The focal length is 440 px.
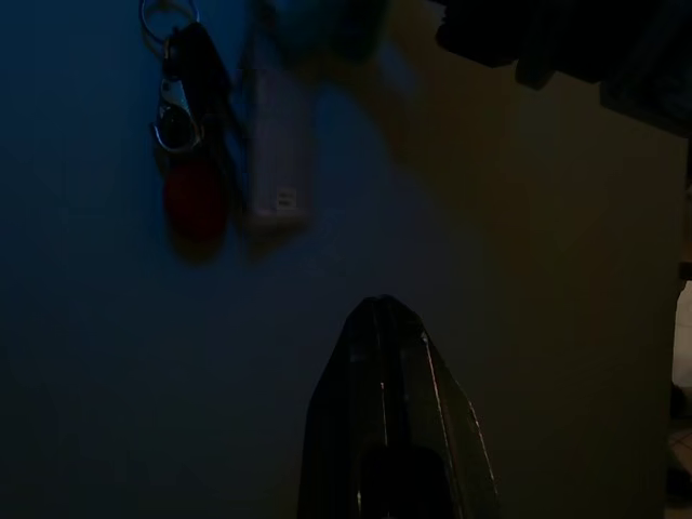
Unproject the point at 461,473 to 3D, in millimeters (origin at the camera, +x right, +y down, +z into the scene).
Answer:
(16, 31, 64)

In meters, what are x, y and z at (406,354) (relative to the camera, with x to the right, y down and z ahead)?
(0.010, 0.017, 0.081)

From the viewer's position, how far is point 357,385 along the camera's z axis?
7.6cm

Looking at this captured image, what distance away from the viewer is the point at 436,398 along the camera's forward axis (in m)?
0.07

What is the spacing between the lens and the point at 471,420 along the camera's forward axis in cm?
7.2

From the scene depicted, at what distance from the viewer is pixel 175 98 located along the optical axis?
19.0 cm

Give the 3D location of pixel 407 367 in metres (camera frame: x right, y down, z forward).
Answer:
(0.010, 0.019, 0.078)

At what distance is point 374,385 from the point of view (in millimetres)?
76

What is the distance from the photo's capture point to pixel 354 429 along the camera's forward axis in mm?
70

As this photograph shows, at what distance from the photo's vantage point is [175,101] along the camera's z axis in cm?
19.0

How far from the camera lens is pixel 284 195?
8.15 inches

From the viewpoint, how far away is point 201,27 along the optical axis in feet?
0.63
